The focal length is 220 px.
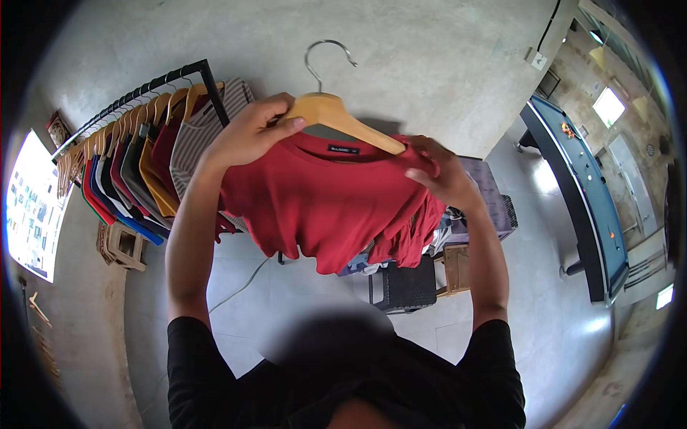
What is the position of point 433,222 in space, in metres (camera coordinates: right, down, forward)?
(0.363, 0.037, 0.868)

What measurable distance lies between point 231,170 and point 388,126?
34.57 inches

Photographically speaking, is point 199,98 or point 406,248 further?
point 406,248

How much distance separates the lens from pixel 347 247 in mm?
687

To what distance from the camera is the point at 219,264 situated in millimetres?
1388

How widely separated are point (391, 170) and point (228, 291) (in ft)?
4.704

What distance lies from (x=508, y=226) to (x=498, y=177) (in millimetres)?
1285

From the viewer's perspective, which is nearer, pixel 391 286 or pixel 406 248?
pixel 406 248

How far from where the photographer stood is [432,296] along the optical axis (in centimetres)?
103.0

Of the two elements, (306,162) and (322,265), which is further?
(322,265)

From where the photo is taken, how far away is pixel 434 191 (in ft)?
1.047

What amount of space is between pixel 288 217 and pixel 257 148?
30.8 centimetres

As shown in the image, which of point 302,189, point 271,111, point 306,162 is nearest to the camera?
point 271,111

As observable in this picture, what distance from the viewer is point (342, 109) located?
249 mm

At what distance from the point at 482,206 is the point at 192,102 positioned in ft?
2.527

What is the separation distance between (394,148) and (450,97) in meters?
0.808

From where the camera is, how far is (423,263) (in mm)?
1076

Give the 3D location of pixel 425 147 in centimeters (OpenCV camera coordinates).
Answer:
(12.5, -10.4, 31.9)

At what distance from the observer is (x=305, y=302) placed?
1333 mm

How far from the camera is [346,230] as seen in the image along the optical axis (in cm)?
59.0

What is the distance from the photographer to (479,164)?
1176mm

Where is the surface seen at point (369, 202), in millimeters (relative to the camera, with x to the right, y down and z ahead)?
(49, -23, 475)

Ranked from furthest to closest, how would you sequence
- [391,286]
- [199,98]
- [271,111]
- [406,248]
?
1. [391,286]
2. [406,248]
3. [199,98]
4. [271,111]
